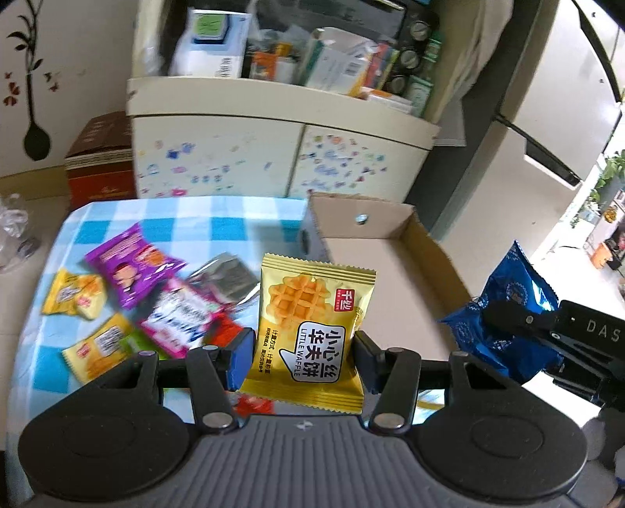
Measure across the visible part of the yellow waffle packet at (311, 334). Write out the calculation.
True size ≈ 7.2 cm
Opposite edges: (300, 403), (323, 263)
Size in pixels = sqrt((323 - 300)^2 + (403 - 263)^2) = 142 px
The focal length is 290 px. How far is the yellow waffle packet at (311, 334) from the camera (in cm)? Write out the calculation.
Distance from the camera = focal length * true size / size in pixels = 290 * 7.2 / 142 = 14.7 cm
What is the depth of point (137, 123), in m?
0.330
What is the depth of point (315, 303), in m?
0.144
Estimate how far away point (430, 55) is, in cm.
39.5
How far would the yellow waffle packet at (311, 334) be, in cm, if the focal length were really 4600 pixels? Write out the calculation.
Distance from the camera = focal length * true size / size in pixels = 4600 * 7.2 / 142 = 233.2 cm
